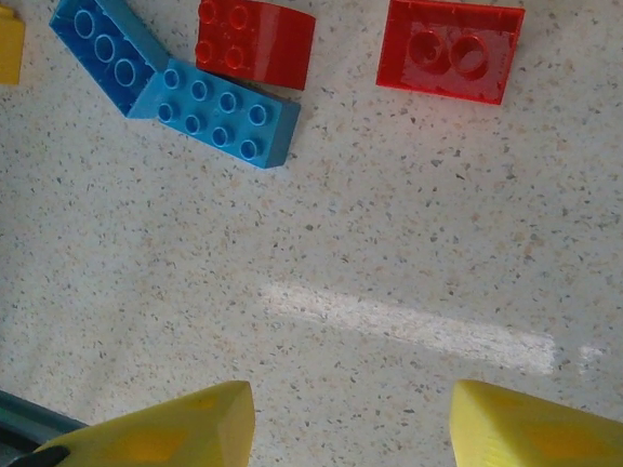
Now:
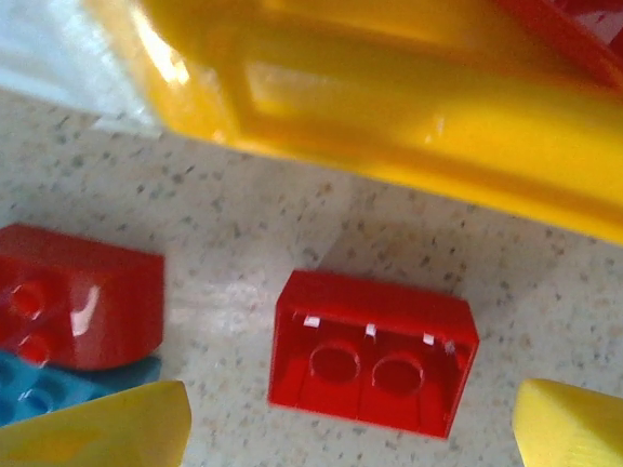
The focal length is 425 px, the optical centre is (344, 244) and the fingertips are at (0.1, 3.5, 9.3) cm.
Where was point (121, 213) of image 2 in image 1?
out of view
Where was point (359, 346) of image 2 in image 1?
[443, 29]
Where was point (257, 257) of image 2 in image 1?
[377, 12]
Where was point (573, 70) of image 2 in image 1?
out of view
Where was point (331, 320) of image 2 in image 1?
[426, 5]
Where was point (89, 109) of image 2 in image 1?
out of view
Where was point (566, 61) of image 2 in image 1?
out of view
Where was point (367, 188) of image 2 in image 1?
out of view
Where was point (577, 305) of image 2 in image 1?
[610, 28]
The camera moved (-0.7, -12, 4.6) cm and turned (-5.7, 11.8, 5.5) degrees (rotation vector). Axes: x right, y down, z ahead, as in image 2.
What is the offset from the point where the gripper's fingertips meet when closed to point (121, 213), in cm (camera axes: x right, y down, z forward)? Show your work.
Match in image 1: out of view, so can't triangulate
Depth by eye ≈ 12.1 cm
Right of the camera = (x - centre x) * depth / focal length = (121 - 344) * 12.1 / 425 = -6.3 cm
Down from the camera = (y - centre y) * depth / focal length = (213 - 244) * 12.1 / 425 = -0.9 cm
Offset = (right, down, depth) - fingertips = (-6.3, -0.9, 12.1) - (0.1, 3.5, 9.3) = (-6.4, -4.4, 2.8) cm
Would closing now pinch that exact spot? no
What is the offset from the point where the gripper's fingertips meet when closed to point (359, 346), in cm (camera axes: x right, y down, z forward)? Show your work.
Match in image 1: (443, 29)
Lens distortion: small
Corrected for the turn = (443, 29) rotated by (5.7, -11.8, -5.5) degrees = (333, -26)
Disparity in y = -26 - 346 = -372 px
Pixels from centre = -26 - 244 = -270 px
Depth = (focal length * move down - pixels from centre * move ahead) / disparity = (425 * (-12) - (-270) * 4.6) / (-372) = (-5100 - (-1242)) / (-372) = -3858 / (-372) = 10.4 cm
Right of the camera = (x - centre x) * depth / focal length = (359 - 344) * 10.4 / 425 = 0.4 cm
Down from the camera = (y - centre y) * depth / focal length = (346 - 244) * 10.4 / 425 = 2.5 cm
Offset = (right, down, depth) - fingertips = (0.4, 2.5, 10.4) - (0.1, 3.5, 9.3) = (0.3, -1.0, 1.1) cm
Would closing now pinch that exact spot? maybe
